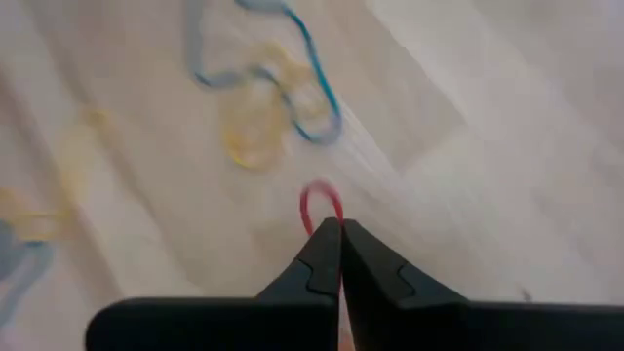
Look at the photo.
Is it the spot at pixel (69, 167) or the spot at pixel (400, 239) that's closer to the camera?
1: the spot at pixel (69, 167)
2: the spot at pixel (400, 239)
2: the spot at pixel (400, 239)
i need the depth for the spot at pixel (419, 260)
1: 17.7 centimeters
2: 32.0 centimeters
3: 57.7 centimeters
1: 17.7 centimeters
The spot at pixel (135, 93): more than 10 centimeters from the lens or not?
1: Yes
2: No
1: Yes
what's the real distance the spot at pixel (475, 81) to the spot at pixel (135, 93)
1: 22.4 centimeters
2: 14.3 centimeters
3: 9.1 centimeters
1: 22.4 centimeters
